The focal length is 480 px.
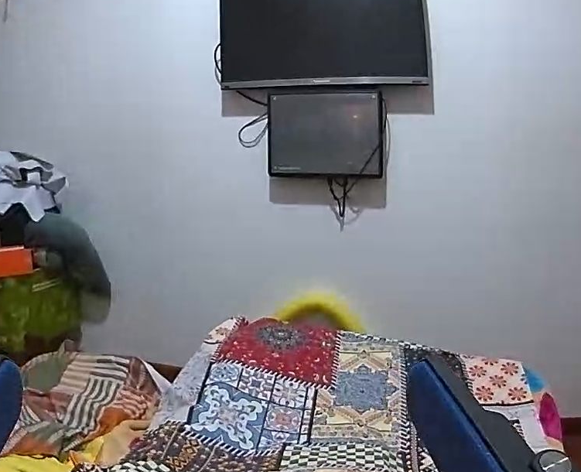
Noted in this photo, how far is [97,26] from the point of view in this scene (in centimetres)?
177.2

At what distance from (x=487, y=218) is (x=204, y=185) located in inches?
40.94

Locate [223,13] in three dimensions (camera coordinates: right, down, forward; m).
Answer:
(-0.222, -0.809, 1.597)

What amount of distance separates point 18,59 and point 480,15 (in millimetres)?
1986

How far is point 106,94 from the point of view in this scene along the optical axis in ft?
5.903

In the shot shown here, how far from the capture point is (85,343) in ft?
6.511

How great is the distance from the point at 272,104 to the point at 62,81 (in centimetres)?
97.8

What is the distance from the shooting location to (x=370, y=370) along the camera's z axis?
943mm

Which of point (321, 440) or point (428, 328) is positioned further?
point (428, 328)

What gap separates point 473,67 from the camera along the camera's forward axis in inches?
59.37

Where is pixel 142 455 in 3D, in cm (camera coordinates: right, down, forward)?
(-21.9, 34.5, 66.4)

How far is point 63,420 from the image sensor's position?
39.90 inches

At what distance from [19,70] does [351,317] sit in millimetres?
1828

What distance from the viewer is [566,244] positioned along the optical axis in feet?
4.976

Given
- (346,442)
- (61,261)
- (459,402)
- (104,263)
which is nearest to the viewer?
(459,402)

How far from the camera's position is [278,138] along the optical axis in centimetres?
161.4

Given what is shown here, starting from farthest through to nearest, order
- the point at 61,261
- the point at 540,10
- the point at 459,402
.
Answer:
the point at 61,261, the point at 540,10, the point at 459,402

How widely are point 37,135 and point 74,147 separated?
0.747 ft

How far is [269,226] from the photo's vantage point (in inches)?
68.51

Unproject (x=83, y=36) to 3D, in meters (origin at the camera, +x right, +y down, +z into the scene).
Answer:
(-0.866, -0.868, 1.793)

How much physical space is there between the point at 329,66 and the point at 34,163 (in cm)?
116.6
